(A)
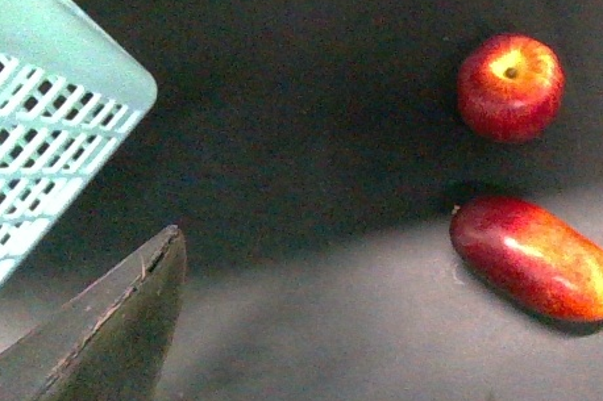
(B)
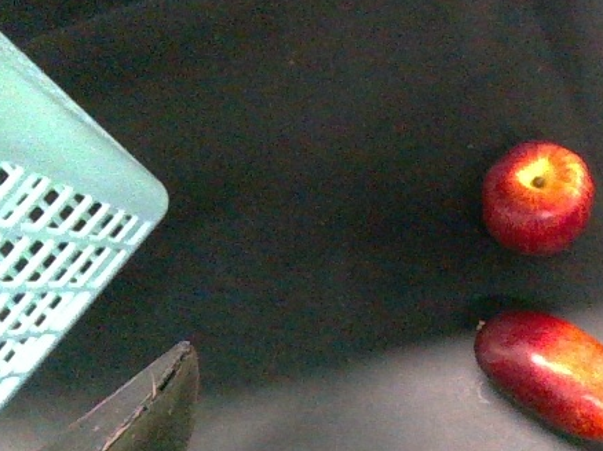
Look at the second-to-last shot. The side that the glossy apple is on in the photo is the right.
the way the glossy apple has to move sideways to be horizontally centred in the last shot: left.
